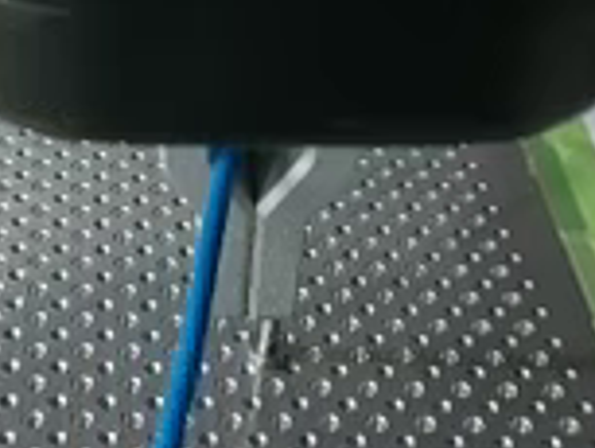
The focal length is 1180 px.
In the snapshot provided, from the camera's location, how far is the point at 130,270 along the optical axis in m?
0.54

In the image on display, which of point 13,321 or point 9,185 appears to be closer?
point 13,321

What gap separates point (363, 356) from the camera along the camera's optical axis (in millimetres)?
523

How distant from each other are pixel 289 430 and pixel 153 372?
64 mm

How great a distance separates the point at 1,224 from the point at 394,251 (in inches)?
7.53

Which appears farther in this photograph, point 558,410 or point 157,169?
point 157,169

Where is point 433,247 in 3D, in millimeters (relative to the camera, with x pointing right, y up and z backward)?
(66, -11, -590)

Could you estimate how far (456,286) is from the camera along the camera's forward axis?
568 mm

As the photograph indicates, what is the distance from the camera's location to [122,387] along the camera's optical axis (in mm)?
484

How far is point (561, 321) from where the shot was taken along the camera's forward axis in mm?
559

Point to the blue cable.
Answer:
(180, 391)

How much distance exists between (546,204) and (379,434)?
0.667ft

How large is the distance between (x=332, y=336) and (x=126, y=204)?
13.0cm

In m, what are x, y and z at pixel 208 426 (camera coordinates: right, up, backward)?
(-0.036, -0.081, -0.471)

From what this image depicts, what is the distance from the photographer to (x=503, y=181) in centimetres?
64.6

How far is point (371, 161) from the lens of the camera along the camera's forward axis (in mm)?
646

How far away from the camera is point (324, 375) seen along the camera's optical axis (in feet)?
1.66

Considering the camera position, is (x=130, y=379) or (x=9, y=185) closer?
(x=130, y=379)
